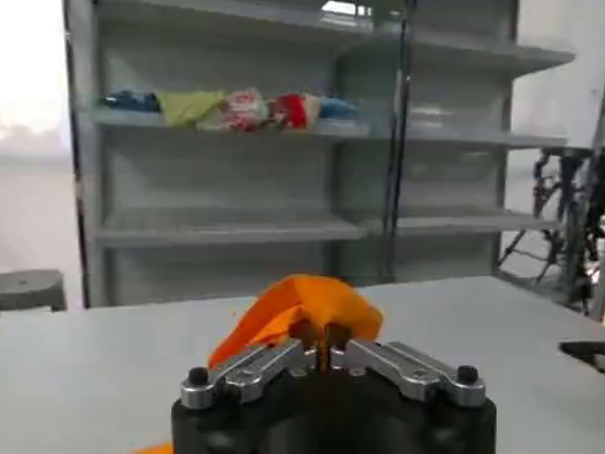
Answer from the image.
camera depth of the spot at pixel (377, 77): 1.426 metres
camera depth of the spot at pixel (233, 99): 1.251 metres
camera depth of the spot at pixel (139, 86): 1.503 metres
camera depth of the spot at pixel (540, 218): 1.882 metres
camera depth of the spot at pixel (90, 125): 1.223 metres
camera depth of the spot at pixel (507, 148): 1.929 metres
